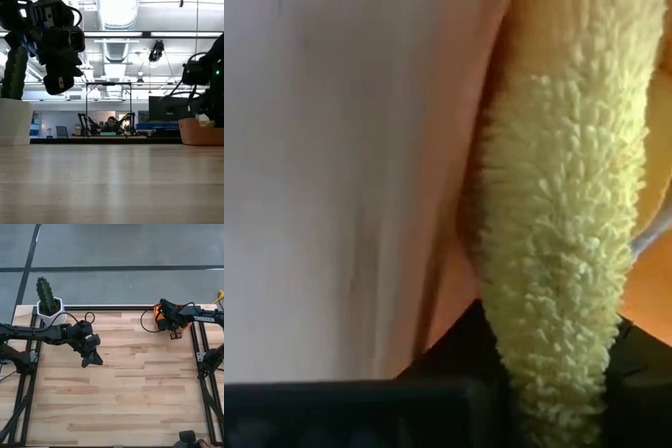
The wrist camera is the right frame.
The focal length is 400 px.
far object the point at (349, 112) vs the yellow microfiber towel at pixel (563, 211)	the point at (349, 112)
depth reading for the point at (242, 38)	94 millimetres
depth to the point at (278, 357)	135 millimetres
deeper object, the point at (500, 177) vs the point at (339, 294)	the point at (339, 294)
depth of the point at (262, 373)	136 millimetres
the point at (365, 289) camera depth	133 millimetres
